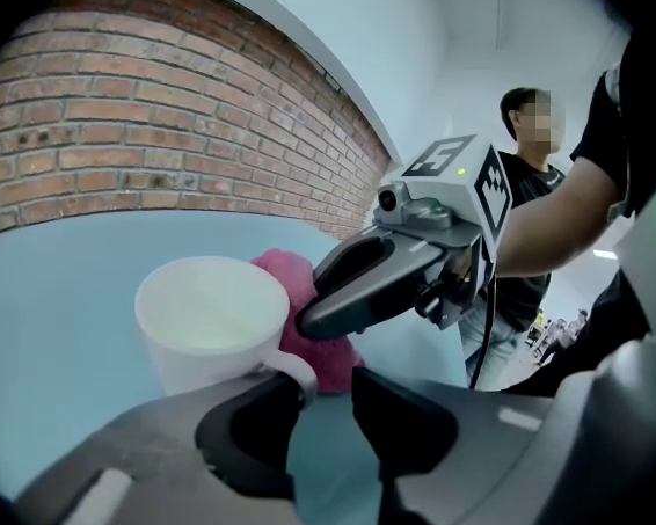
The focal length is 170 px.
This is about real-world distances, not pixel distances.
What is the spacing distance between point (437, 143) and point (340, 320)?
0.162 metres

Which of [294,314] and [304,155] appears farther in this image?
[304,155]

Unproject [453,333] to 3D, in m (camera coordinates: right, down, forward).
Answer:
(0.305, 0.163, 0.351)

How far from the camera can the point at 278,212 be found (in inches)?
29.23

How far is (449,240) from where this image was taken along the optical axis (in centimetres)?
9.2

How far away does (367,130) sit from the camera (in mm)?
893

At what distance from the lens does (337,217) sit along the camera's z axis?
1.113 meters

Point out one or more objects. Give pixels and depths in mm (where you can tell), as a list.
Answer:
- cloth [282,278]: 110 mm
- mug [217,320]

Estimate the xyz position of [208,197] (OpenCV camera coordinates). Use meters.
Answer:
(-0.380, -0.217, 0.478)

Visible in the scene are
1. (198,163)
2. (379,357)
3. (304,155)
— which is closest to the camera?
(379,357)

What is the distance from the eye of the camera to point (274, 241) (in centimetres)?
45.4

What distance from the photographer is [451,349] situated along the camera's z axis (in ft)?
0.942

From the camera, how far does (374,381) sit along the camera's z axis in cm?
8.1

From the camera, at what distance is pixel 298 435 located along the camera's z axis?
97 mm

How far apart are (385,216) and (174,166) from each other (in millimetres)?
562

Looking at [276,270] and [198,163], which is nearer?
[276,270]

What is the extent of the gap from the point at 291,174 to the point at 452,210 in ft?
2.359

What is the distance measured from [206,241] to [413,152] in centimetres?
145.2
